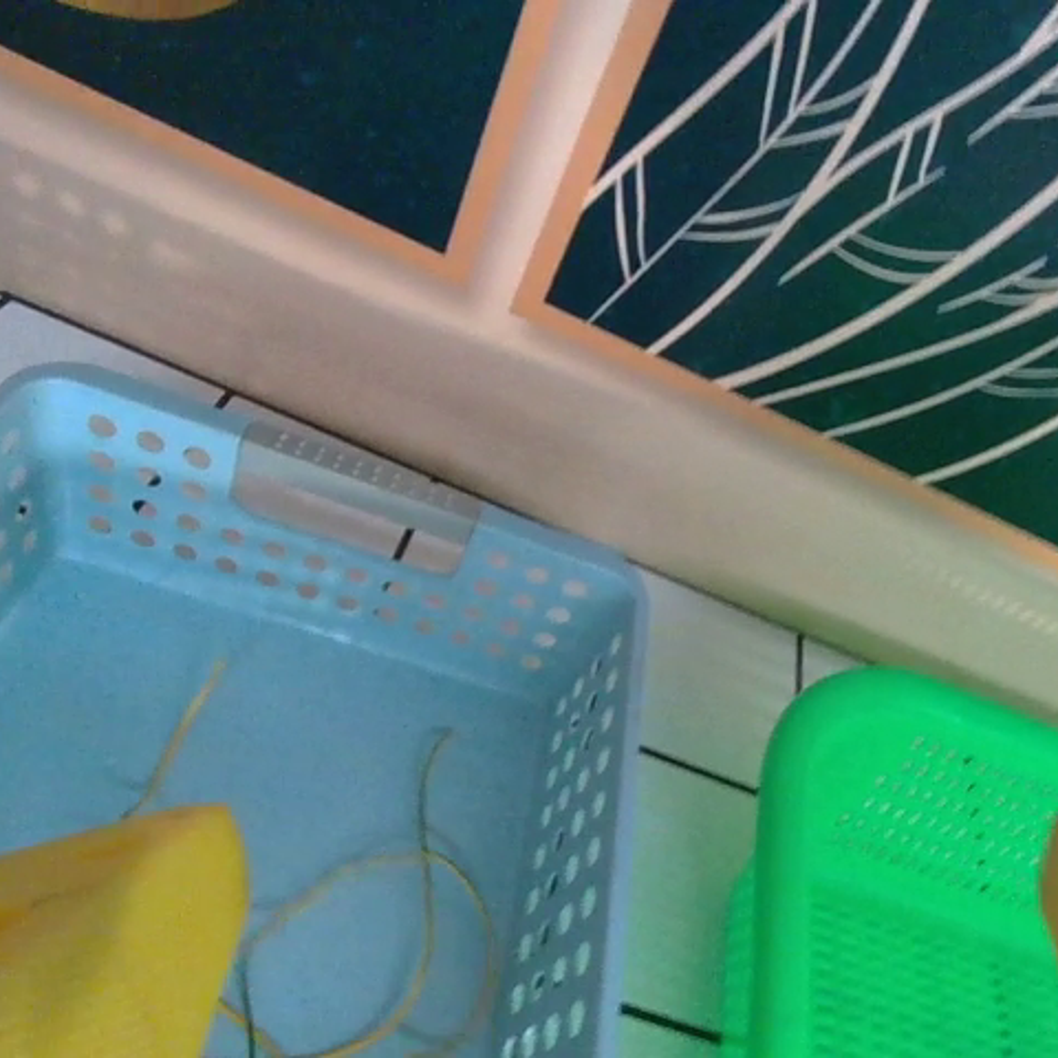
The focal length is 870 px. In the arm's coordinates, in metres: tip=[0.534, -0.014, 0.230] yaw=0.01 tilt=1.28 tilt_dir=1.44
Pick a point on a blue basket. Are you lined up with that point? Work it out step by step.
Blue basket: at (60, 508)
Where the gripper would land if lowered vertically: below the image
Gap right in the image ≈ -0.130 m
Gap up in the image ≈ 0.168 m
Image right, in the arm's axes = (cos(yaw), sin(yaw)) = (cos(0.01), sin(0.01)) = (1.000, 0.010)
Image up, in the arm's axes = (-sin(yaw), cos(yaw)) = (-0.010, 1.000)
Move = gap right × image right + gap up × image up = -0.130 × (1.000, 0.010) + 0.168 × (-0.010, 1.000) = (-0.132, 0.167) m
Target = tip + move = (0.534, -0.014) + (-0.132, 0.167) = (0.402, 0.153) m
Distance to move = √((-0.132)² + 0.167²) = 0.213 m
Lined up (within 0.02 m)? 0.213 ≥ 0.02, so no
